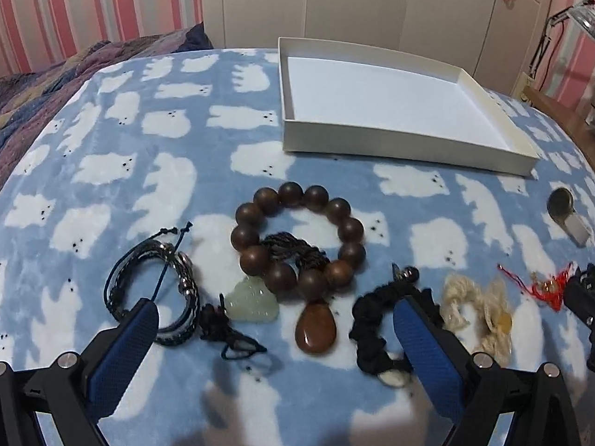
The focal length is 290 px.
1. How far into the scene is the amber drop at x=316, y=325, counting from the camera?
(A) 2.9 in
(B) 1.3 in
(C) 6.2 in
(C)
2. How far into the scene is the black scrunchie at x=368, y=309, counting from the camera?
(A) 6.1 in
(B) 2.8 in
(A)
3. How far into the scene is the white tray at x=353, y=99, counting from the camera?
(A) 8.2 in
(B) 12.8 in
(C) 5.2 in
(B)
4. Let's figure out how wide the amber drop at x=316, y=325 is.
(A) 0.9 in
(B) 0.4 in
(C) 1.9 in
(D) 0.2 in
(A)
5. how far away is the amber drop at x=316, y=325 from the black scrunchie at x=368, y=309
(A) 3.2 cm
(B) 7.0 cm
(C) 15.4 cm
(A)
